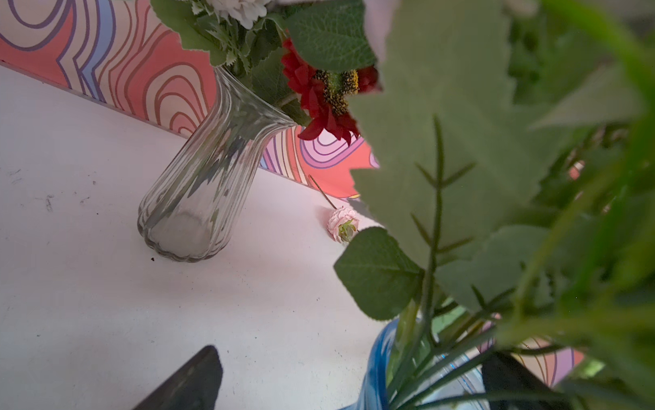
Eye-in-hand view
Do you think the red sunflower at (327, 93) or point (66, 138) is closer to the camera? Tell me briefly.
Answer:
Should be the red sunflower at (327, 93).
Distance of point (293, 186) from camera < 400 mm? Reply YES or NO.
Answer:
NO
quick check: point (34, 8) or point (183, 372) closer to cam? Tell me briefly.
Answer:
It's point (183, 372).
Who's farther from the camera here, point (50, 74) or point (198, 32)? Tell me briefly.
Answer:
It's point (50, 74).
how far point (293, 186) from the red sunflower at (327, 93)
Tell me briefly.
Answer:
Best guess: 450 mm.
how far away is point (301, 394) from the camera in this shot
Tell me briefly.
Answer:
Somewhere near 310 mm.
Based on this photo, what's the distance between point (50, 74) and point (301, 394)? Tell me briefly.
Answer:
About 546 mm, straight-line.
